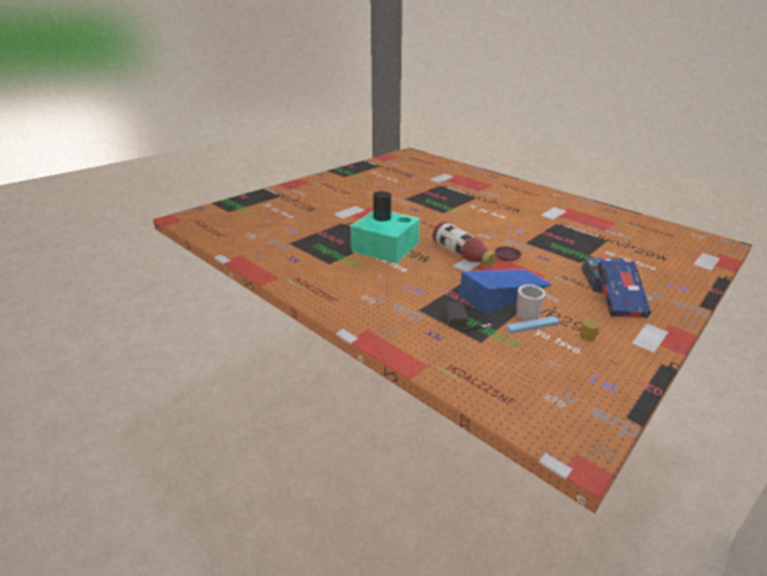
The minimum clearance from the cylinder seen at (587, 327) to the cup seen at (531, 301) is 7.4 centimetres.
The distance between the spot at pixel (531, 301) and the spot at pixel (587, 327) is 10.0 centimetres.
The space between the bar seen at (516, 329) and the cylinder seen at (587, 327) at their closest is 4.0 centimetres.
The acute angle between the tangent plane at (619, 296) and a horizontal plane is 21 degrees.
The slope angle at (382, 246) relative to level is 90 degrees.
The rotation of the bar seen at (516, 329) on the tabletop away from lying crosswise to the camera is 15 degrees.
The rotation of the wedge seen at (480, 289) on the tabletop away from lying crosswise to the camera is 33 degrees.
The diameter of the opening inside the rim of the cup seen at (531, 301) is 3.9 centimetres.
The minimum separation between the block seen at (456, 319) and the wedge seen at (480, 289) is 2.7 centimetres.
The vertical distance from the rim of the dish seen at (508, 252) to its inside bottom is 0.9 centimetres.
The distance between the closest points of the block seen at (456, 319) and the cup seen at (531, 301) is 9.6 centimetres.
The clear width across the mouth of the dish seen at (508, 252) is 5.2 centimetres.
